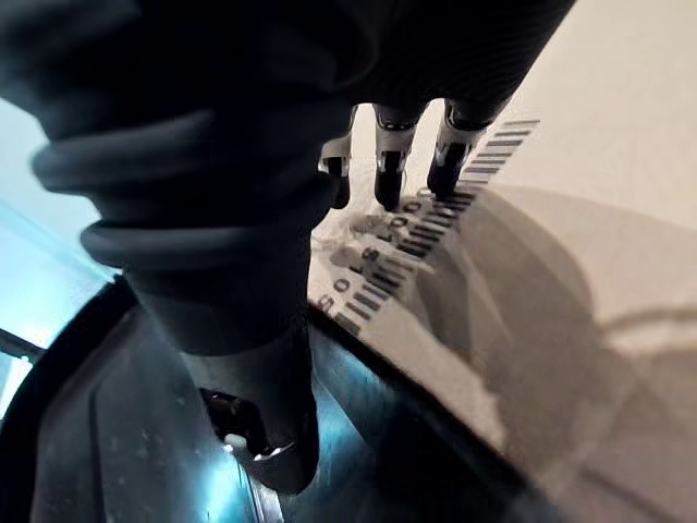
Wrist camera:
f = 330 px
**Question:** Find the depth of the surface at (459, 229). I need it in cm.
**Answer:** 13.3 cm

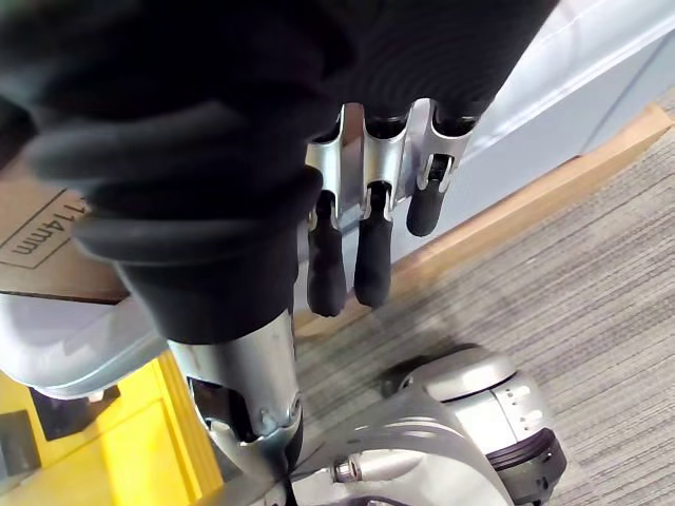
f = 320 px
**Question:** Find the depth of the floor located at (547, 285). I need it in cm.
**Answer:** 52.7 cm

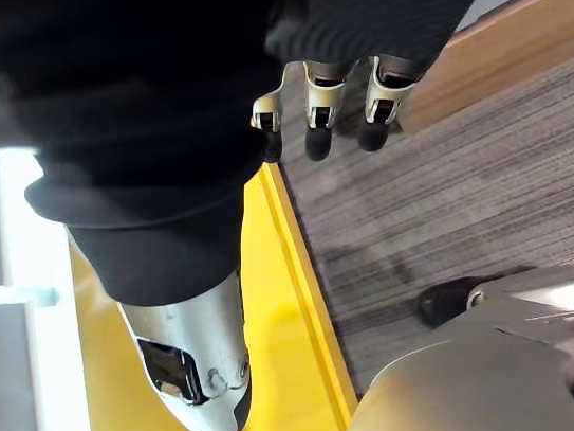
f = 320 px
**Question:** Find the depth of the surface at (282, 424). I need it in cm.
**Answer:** 39.7 cm

